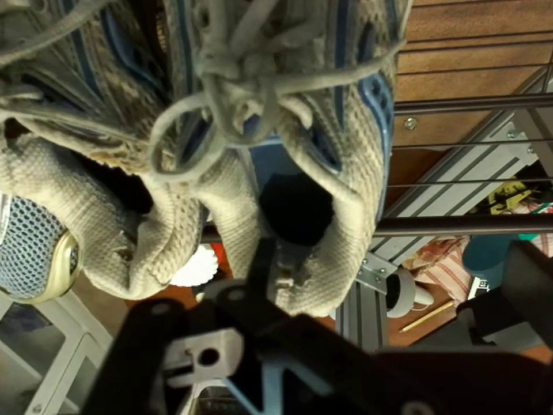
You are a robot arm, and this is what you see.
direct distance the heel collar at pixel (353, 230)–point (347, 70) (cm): 7.5
